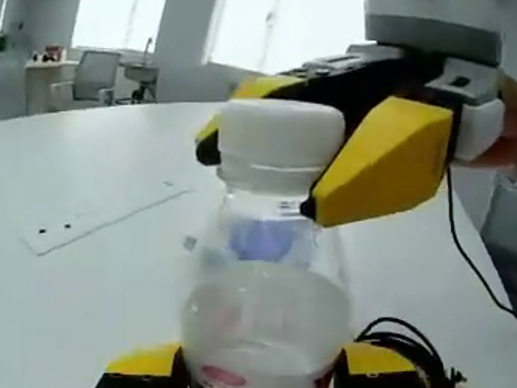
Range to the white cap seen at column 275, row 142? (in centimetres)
7.1 cm
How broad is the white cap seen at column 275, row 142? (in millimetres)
29 mm
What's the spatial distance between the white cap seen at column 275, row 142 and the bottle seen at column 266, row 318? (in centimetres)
4.5 cm
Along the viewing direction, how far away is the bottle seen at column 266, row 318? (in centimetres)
8.0 cm
